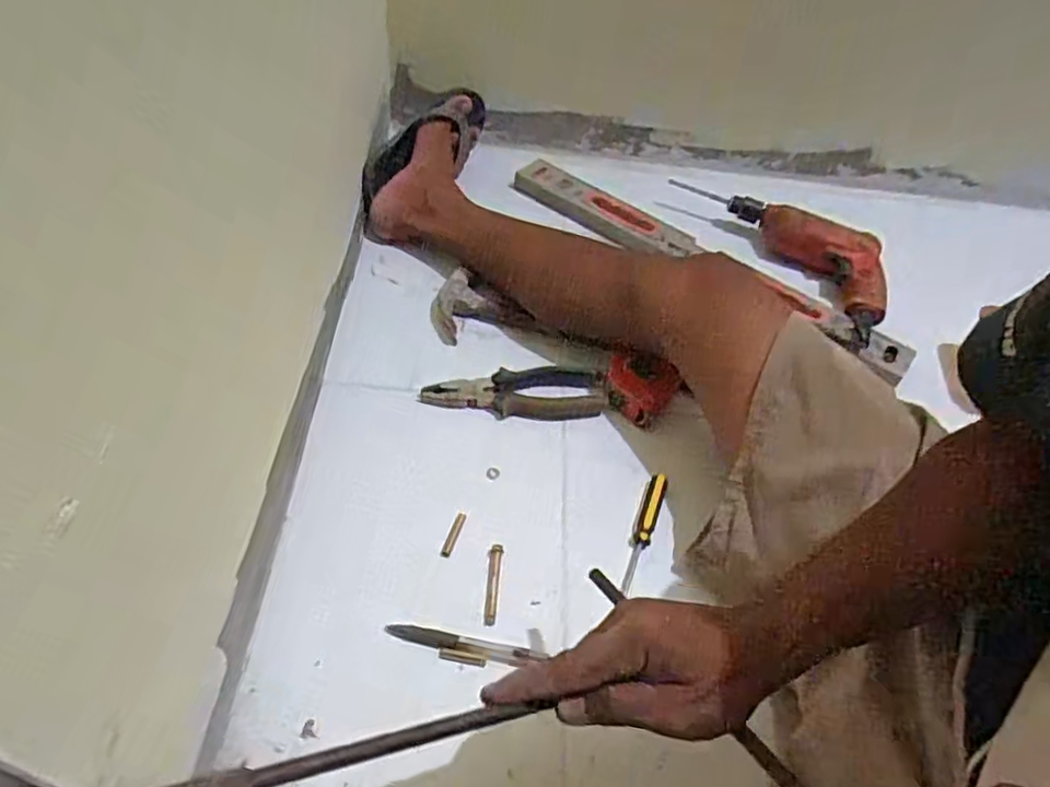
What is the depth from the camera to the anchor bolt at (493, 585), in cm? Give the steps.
Edges: (497, 544), (487, 626)
True size across the view ~ 7.2 cm
Size in the image = sqrt((497 - 487)**2 + (626 - 544)**2) = 83 px
Focal length ~ 670 px
Distance = focal length * true size / size in the image = 670 * 7.2 / 83 = 58.1 cm
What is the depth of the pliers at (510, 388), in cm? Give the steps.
Edges: (417, 395), (607, 395)
True size across the view ~ 19.9 cm
Size in the image = 607 - 417 = 190 px
Distance = focal length * true size / size in the image = 670 * 19.9 / 190 = 70.2 cm
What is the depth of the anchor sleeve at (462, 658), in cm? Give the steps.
Edges: (438, 652), (486, 664)
True size across the view ~ 4.0 cm
Size in the image = sqrt((486 - 438)**2 + (664 - 652)**2) = 49 px
Distance = focal length * true size / size in the image = 670 * 4.0 / 49 = 54.7 cm
